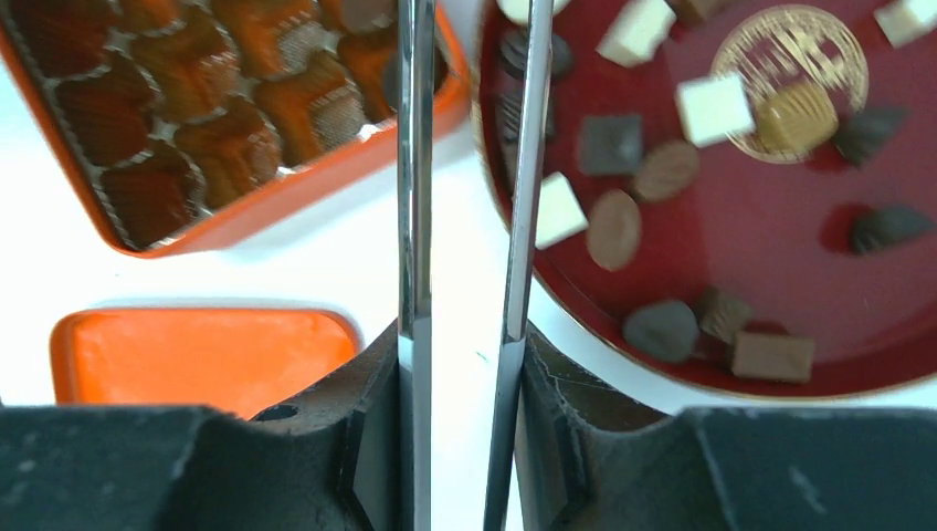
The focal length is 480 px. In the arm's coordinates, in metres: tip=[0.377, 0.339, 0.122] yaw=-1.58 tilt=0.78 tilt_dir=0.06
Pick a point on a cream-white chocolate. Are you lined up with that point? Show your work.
Cream-white chocolate: at (714, 107)
Where the gripper would land if lowered straight down: (477, 275)
Error right in the picture ≈ 0.109 m
Error up in the picture ≈ 0.081 m
Picture right, in the arm's axes = (cos(yaw), sin(yaw)) = (cos(-1.58), sin(-1.58)) = (-0.009, -1.000)
Picture up, in the arm's axes = (-sin(yaw), cos(yaw)) = (1.000, -0.009)
Move = error right × picture right + error up × picture up = 0.109 × (-0.009, -1.000) + 0.081 × (1.000, -0.009) = (0.080, -0.110) m
New position = tip + move = (0.377, 0.339) + (0.080, -0.110) = (0.457, 0.229) m
Distance to move = √(0.080² + (-0.110)²) = 0.136 m
Lined up (within 0.02 m)? 0.136 ≥ 0.02, so no
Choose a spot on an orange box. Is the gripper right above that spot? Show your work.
Orange box: at (267, 198)
Where the gripper would land if lowered straight down: (477, 275)
Error right in the picture ≈ -0.091 m
Error up in the picture ≈ 0.039 m
Picture right, in the arm's axes = (cos(yaw), sin(yaw)) = (cos(-1.58), sin(-1.58)) = (-0.009, -1.000)
Picture up, in the arm's axes = (-sin(yaw), cos(yaw)) = (1.000, -0.009)
Move = error right × picture right + error up × picture up = -0.091 × (-0.009, -1.000) + 0.039 × (1.000, -0.009) = (0.040, 0.091) m
New position = tip + move = (0.377, 0.339) + (0.040, 0.091) = (0.417, 0.430) m
Distance to move = √(0.040² + 0.091²) = 0.099 m
Lined up (within 0.02 m)? 0.099 ≥ 0.02, so no
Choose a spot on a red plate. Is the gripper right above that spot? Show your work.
Red plate: at (749, 232)
Where the gripper would land if lowered straight down: (477, 275)
Error right in the picture ≈ 0.137 m
Error up in the picture ≈ 0.024 m
Picture right, in the arm's axes = (cos(yaw), sin(yaw)) = (cos(-1.58), sin(-1.58)) = (-0.009, -1.000)
Picture up, in the arm's axes = (-sin(yaw), cos(yaw)) = (1.000, -0.009)
Move = error right × picture right + error up × picture up = 0.137 × (-0.009, -1.000) + 0.024 × (1.000, -0.009) = (0.023, -0.137) m
New position = tip + move = (0.377, 0.339) + (0.023, -0.137) = (0.400, 0.202) m
Distance to move = √(0.023² + (-0.137)²) = 0.139 m
Lined up (within 0.02 m)? 0.139 ≥ 0.02, so no
